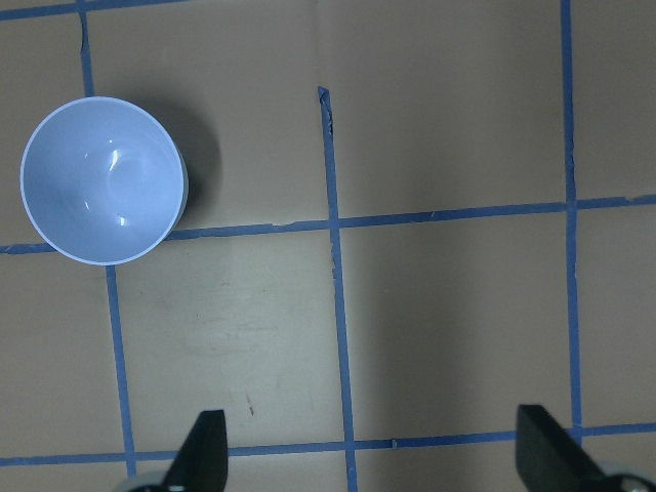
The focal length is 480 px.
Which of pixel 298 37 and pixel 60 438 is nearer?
pixel 298 37

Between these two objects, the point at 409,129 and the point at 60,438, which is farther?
the point at 60,438

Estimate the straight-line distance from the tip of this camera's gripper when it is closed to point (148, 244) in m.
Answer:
0.34

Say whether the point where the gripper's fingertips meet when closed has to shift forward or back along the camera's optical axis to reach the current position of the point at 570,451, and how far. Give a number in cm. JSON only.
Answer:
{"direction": "back", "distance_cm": 4.4}

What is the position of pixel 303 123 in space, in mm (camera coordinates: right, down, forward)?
(-27, -127, 483)

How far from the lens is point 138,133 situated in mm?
458

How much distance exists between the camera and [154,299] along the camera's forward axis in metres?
0.50

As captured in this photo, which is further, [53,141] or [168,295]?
[168,295]

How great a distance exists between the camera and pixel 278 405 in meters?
0.51

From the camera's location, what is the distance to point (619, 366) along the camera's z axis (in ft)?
1.61

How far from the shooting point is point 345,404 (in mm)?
507

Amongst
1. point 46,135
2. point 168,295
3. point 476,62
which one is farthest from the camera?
point 168,295

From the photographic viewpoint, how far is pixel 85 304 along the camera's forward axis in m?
0.51

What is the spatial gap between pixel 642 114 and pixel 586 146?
6.1 centimetres

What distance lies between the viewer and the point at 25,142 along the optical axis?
494 millimetres

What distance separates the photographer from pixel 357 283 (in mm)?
496

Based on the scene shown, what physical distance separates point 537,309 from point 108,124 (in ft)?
1.52

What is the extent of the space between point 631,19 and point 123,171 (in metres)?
0.53

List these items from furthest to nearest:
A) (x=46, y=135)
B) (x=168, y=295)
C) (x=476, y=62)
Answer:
(x=168, y=295) → (x=476, y=62) → (x=46, y=135)

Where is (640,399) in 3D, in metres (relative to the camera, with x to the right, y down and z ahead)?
(0.322, 0.158, 0.493)

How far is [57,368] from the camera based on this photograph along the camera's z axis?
1.686ft

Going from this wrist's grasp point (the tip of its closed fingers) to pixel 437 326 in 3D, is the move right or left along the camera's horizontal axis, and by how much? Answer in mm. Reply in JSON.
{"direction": "right", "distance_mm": 99}

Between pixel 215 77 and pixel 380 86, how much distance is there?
167mm

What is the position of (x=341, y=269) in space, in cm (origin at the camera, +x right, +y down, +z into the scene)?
(1.2, 2.2, 49.5)

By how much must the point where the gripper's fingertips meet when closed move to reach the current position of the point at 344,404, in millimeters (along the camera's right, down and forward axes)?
(3, 109, 347)

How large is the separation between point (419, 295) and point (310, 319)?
0.385 ft

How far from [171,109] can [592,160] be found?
42.8 centimetres
